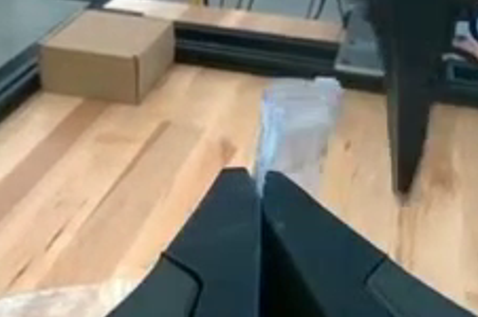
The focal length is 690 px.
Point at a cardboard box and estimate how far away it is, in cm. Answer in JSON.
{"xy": [106, 58], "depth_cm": 65.7}
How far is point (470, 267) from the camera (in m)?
0.467
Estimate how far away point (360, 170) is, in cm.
57.4
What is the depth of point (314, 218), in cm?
8.6
